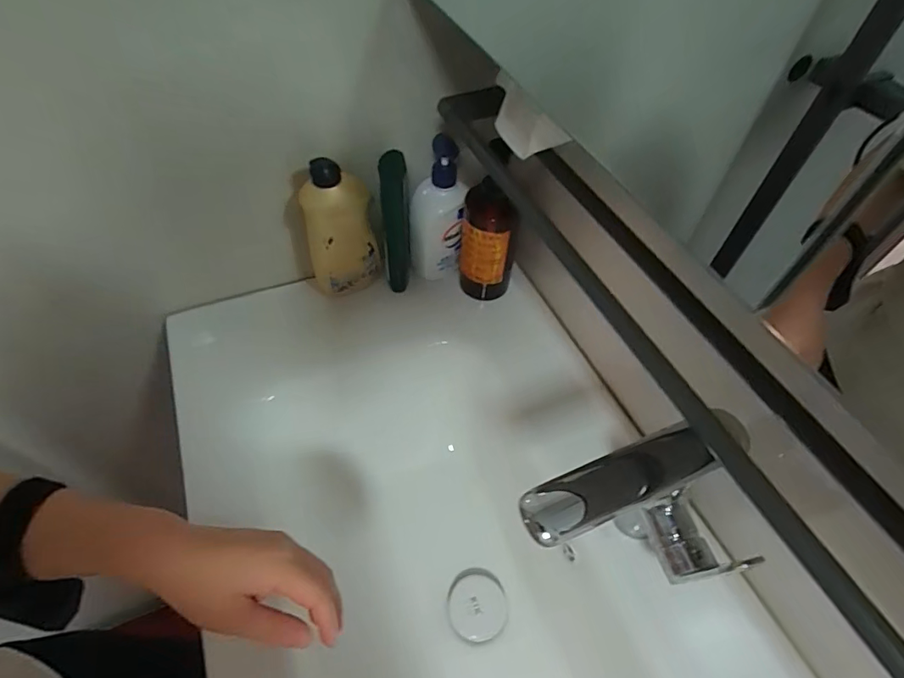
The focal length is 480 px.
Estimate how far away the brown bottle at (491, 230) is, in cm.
62.2
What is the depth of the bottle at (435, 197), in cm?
61.4
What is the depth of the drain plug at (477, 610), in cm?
55.7
